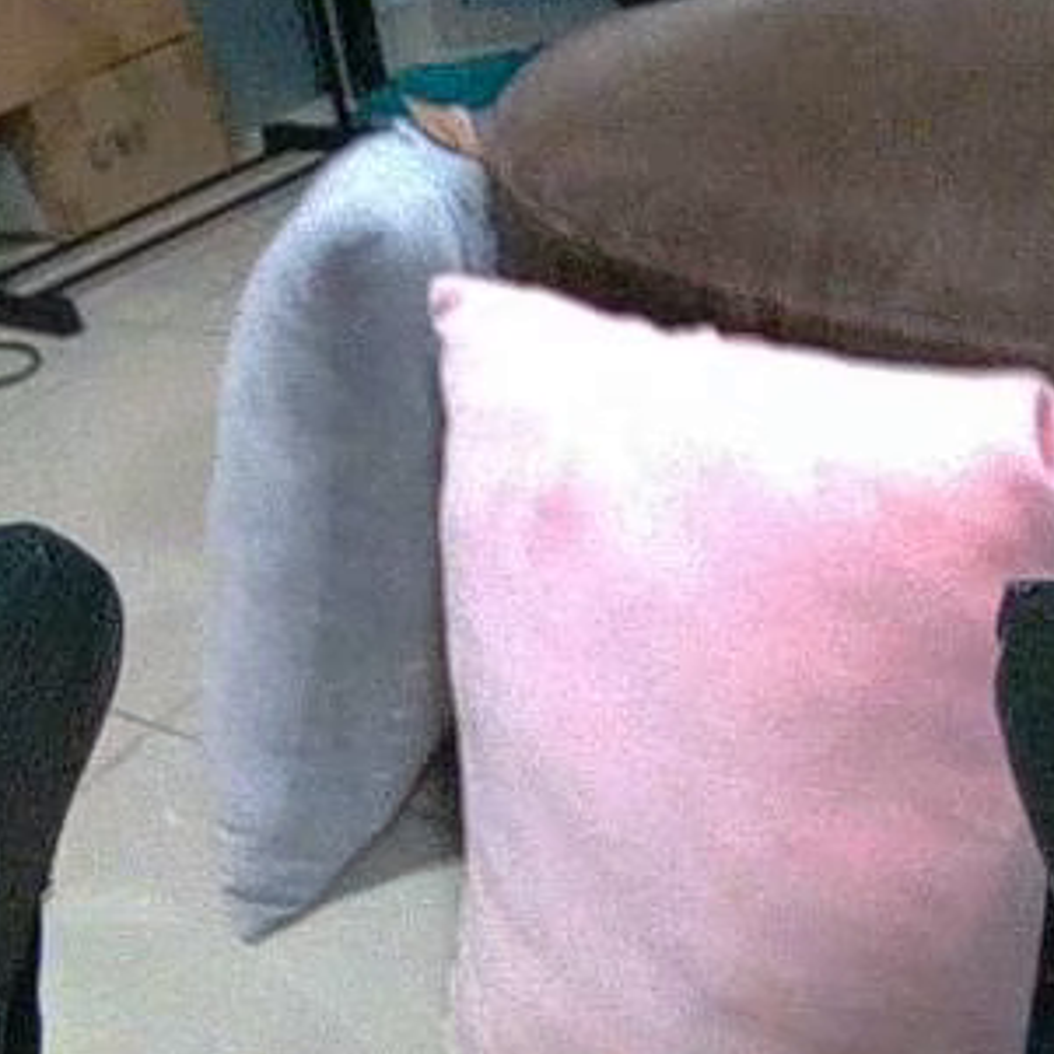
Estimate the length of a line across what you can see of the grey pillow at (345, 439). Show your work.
Physical size ≈ 41.5 cm
Opposite edges: (303, 909), (373, 139)
Size in the image = √((373 − 303)² + (909 − 139)²) = 773 px
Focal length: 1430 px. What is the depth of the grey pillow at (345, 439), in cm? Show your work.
Distance from the camera = focal length × physical size ÷ size in the image = 1430 × 41.5 ÷ 773 = 76.8 cm
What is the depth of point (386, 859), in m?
0.805
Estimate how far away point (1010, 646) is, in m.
0.099
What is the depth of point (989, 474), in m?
0.374
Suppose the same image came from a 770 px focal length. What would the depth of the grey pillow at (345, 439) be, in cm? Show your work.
Distance from the camera = focal length × physical size ÷ size in the image = 770 × 41.5 ÷ 773 = 41.3 cm
